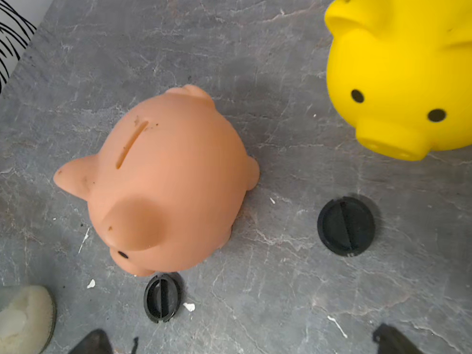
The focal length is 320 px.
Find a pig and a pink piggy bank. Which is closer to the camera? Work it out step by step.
Pig: pixel (438, 26), depth ≈ 13.0 cm
Pink piggy bank: pixel (167, 179), depth ≈ 18.4 cm
Comparison: 13.0 < 18.4
Closer: pig
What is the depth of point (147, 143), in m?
0.188
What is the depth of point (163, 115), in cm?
19.6
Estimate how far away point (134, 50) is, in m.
0.383
